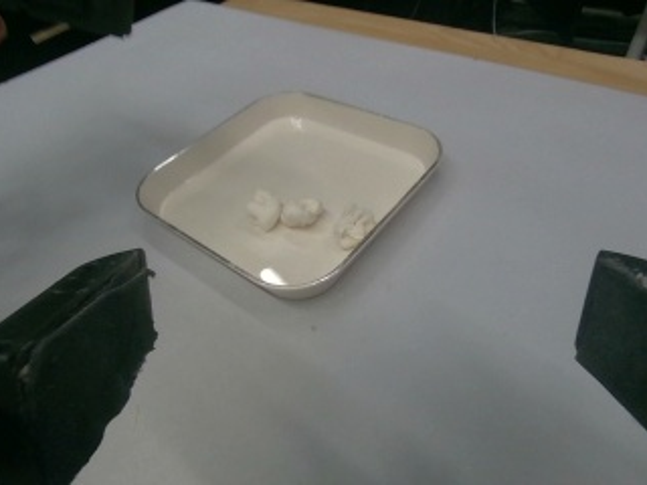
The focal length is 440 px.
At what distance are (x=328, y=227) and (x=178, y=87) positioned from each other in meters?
0.240

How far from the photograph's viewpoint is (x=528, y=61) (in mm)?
406

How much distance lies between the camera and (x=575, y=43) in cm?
150.1

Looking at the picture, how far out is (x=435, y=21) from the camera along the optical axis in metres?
1.500

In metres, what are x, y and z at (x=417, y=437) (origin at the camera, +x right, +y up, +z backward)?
(0.037, -0.076, -0.171)

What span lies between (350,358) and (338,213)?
94 mm

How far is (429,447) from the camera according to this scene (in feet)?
0.552

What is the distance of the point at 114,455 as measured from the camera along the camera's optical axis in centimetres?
17.8

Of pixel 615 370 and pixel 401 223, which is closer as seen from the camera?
pixel 615 370

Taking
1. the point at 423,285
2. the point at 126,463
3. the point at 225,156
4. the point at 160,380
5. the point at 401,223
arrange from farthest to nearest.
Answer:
the point at 225,156 → the point at 401,223 → the point at 423,285 → the point at 160,380 → the point at 126,463

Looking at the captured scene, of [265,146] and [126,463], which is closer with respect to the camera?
[126,463]

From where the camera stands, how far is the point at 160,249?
0.846 ft

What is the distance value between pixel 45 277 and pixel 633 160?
14.04 inches

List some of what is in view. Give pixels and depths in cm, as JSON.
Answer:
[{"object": "tray", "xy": [197, 164], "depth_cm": 29.9}]

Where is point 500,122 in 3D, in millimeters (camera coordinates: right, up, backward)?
(124, 85, -309)

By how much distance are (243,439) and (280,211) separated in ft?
0.418

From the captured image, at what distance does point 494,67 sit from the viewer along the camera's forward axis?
14.29 inches

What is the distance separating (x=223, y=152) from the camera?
31.2 cm
